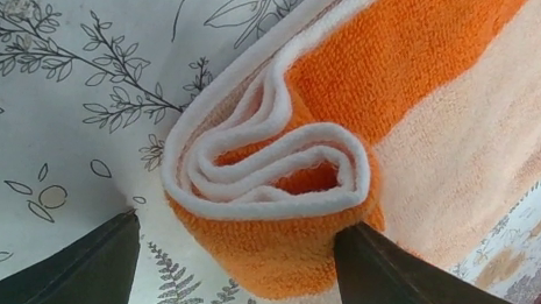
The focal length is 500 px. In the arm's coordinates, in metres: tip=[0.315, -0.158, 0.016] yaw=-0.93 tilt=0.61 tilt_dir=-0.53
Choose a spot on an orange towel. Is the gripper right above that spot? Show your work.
Orange towel: at (419, 92)
Going straight down, the gripper lands at: (233, 221)
Offset right in the picture ≈ 0.077 m
Offset up in the picture ≈ 0.019 m
Picture right, in the arm's axes = (cos(yaw), sin(yaw)) = (cos(-0.93), sin(-0.93)) = (0.598, -0.802)
Picture up, in the arm's axes = (-sin(yaw), cos(yaw)) = (0.802, 0.598)
Move = offset right * picture right + offset up * picture up = 0.077 * (0.598, -0.802) + 0.019 * (0.802, 0.598) = (0.061, -0.050) m
Goal = tip + move = (0.315, -0.158) + (0.061, -0.050) = (0.376, -0.208) m
Length of the move = sqrt(0.061^2 + (-0.050)^2) = 0.079 m
Lined up (within 0.02 m)? 0.079 >= 0.02, so no
